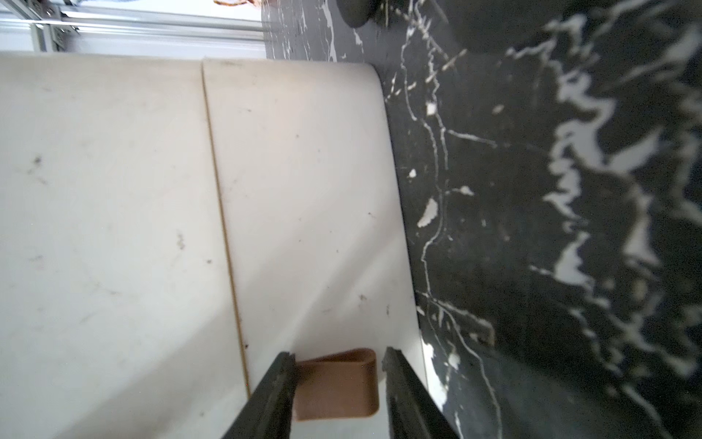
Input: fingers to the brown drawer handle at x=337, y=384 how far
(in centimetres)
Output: 0.9
